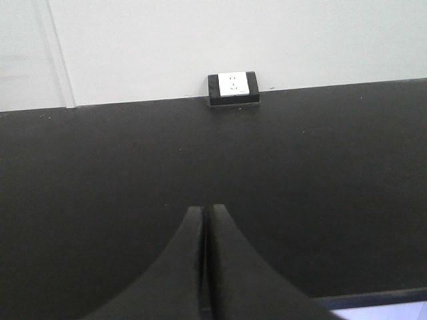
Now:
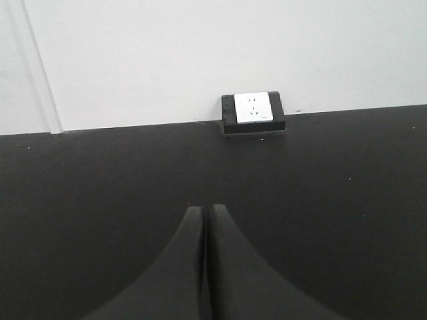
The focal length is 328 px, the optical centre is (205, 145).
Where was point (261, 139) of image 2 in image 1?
[240, 109]
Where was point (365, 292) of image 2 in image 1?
[300, 192]
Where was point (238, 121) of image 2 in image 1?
[221, 95]
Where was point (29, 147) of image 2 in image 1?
[49, 117]
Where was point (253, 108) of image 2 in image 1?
[233, 84]
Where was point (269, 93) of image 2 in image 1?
[247, 72]
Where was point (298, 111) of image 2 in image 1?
[271, 88]
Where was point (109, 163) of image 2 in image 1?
[117, 126]
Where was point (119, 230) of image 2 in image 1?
[129, 165]
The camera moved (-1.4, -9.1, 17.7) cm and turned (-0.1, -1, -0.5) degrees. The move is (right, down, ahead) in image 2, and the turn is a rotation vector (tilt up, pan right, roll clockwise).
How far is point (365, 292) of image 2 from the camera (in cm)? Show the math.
Same point in image 1: (300, 192)
Lens distortion: small
With the camera's turn undone = (300, 192) rotated by (0.1, 1, 0.5) degrees = (306, 193)
Shift in y = 193 - 292 = -99 px
Pixels from centre = 193 - 145 = 48 px
Depth = (focal length × move down - pixels from centre × move ahead) / shift = (328 × (-9.1) - 48 × 17.7) / (-99) = (-2984.8 - 849.6) / (-99) = -3834.4 / (-99) = 38.7 cm
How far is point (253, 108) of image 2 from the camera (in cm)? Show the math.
Same point in image 1: (233, 84)
Lens distortion: small
With the camera's turn undone = (233, 84) rotated by (0.1, 1, 0.5) degrees = (239, 84)
Shift in y = 84 - 108 = -24 px
Pixels from centre = 84 - 145 = -61 px
Depth = (focal length × move down - pixels from centre × move ahead) / shift = (328 × (-9.1) - (-61) × 17.7) / (-24) = (-2984.8 - (-1079.7)) / (-24) = -1905.1 / (-24) = 79.4 cm
